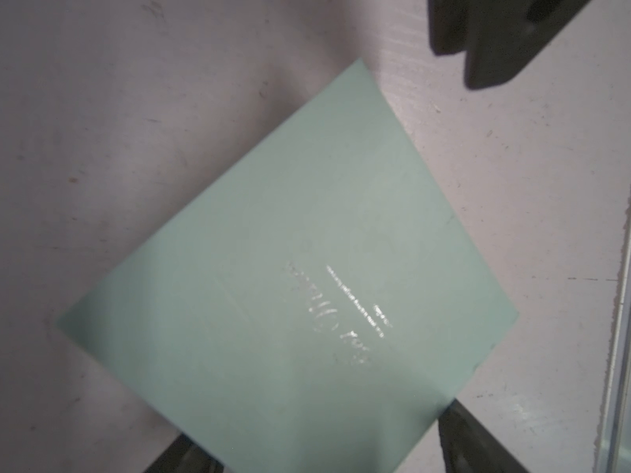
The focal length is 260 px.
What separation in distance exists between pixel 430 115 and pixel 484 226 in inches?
2.16

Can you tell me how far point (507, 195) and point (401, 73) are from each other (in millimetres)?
76

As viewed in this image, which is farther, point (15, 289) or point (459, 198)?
point (459, 198)

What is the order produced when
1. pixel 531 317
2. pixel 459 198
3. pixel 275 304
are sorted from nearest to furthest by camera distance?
pixel 275 304, pixel 459 198, pixel 531 317

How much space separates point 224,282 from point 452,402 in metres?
0.078

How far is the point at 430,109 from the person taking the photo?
0.114 metres

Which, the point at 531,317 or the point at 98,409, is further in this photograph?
the point at 531,317

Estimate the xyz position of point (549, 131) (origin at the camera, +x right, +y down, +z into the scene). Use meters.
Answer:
(0.116, -0.049, 0.135)

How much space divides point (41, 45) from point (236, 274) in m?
0.086

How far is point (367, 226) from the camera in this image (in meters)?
0.077

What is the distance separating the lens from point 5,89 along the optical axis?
74 mm

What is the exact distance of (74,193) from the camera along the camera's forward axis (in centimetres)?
8.0

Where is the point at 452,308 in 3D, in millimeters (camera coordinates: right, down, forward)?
(44, 22, 86)

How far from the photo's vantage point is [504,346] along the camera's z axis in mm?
139

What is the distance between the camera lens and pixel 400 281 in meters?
0.081

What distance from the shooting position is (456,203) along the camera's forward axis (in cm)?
12.2

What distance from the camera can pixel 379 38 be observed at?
4.15 inches

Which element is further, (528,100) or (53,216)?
(528,100)

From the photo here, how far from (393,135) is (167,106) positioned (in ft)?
0.239

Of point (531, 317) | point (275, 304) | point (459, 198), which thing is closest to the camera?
point (275, 304)

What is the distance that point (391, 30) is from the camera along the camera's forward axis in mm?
106

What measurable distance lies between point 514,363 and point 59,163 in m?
0.212

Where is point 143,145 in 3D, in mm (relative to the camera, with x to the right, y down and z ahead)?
(-56, -28, 85)
